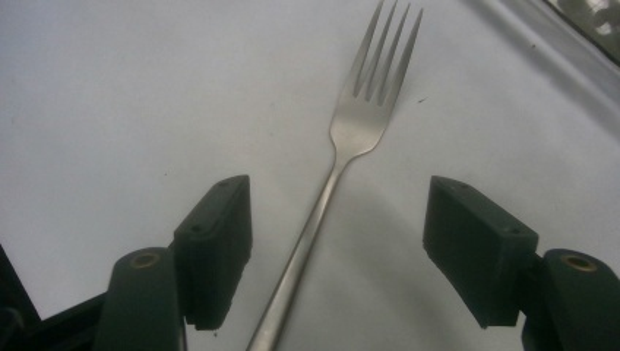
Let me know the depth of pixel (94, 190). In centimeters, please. around 15.2 centimeters
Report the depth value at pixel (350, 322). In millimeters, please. around 129 millimeters
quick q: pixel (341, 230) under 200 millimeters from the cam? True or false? true
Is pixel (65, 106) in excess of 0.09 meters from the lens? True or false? true
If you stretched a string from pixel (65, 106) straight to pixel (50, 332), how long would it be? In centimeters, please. around 14.3 centimeters
